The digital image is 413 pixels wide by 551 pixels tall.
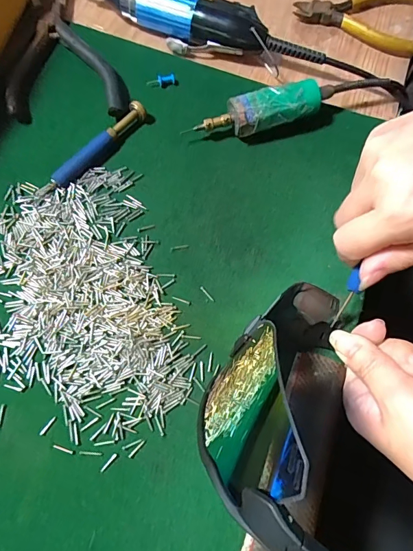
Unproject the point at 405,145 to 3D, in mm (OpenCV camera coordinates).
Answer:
(96, -62, 187)

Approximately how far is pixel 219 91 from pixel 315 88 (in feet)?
0.258

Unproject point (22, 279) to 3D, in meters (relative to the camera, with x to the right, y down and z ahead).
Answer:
(-0.120, 0.002, 0.255)

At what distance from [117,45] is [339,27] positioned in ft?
0.642

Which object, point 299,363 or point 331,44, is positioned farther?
point 331,44

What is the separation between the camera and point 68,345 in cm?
24.0

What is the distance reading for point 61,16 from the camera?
33.6 cm

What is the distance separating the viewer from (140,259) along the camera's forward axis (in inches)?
10.36

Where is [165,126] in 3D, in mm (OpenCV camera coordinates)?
(-32, -115, 304)

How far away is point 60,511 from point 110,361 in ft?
0.270

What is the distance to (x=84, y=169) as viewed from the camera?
28.2 centimetres

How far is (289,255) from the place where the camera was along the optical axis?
26.9 centimetres

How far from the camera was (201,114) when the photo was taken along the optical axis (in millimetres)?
309

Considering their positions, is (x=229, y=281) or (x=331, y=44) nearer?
(x=229, y=281)

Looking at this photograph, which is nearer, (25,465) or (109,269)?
(25,465)

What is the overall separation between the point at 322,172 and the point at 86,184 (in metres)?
0.174

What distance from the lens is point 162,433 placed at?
0.226 m

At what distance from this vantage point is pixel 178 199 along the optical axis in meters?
0.281

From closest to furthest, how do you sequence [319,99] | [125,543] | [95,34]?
[125,543]
[319,99]
[95,34]

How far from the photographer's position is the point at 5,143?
29.6 cm

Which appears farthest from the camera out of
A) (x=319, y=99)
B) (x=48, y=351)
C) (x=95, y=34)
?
(x=95, y=34)

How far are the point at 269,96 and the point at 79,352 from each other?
8.55 inches

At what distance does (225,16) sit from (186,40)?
1.47 inches
